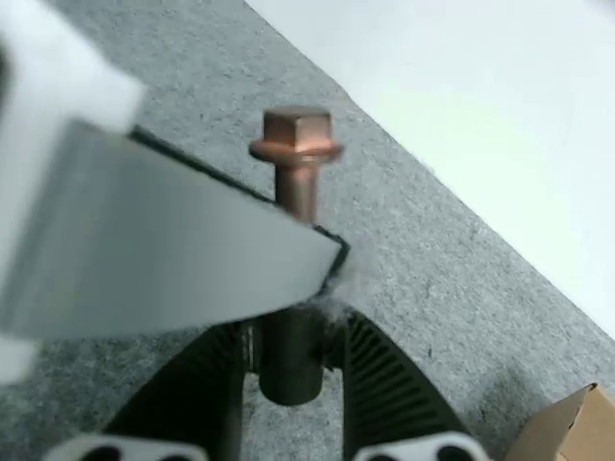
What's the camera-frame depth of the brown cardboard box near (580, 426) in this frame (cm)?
25.2 centimeters
